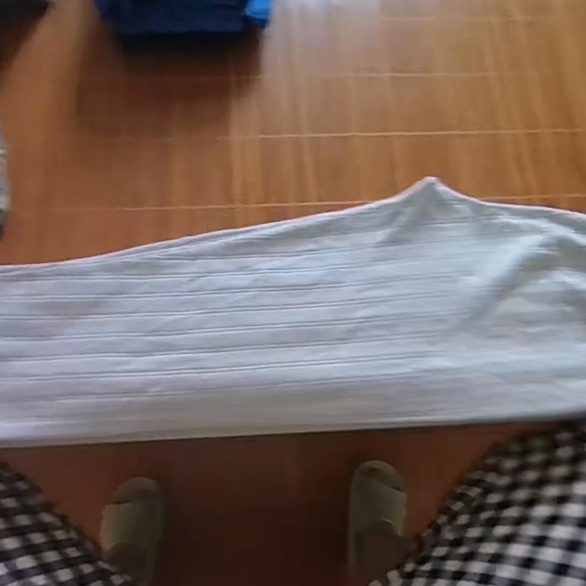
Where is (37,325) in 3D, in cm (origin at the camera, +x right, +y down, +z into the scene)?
(-20.7, 2.7, 33.8)

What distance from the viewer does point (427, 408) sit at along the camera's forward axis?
35.9cm

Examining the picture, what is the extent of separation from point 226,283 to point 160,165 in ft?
0.450

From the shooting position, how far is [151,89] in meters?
0.440

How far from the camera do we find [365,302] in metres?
0.381

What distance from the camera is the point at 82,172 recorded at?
400mm

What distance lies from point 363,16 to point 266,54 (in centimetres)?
11.6

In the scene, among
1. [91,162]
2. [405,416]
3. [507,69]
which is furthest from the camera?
[507,69]

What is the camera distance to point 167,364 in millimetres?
349

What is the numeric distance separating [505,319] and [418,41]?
310 millimetres

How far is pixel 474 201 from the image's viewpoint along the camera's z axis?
0.424 metres

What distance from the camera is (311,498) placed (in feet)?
2.365

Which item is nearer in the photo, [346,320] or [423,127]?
[346,320]

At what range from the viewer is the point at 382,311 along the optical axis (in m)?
0.379

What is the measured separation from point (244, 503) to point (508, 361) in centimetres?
52.1

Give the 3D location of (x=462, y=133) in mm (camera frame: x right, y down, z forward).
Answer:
(165, -155, 460)

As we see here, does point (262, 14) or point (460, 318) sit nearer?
point (460, 318)

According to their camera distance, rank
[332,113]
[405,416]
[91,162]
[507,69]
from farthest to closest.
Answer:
[507,69] → [332,113] → [91,162] → [405,416]

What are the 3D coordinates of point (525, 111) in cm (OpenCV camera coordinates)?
(23.4, -18.1, 47.9)

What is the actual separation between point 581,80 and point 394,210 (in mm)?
269

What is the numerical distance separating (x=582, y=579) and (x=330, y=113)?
0.459m

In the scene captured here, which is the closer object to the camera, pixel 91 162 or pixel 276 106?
pixel 91 162

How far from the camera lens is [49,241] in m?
0.375
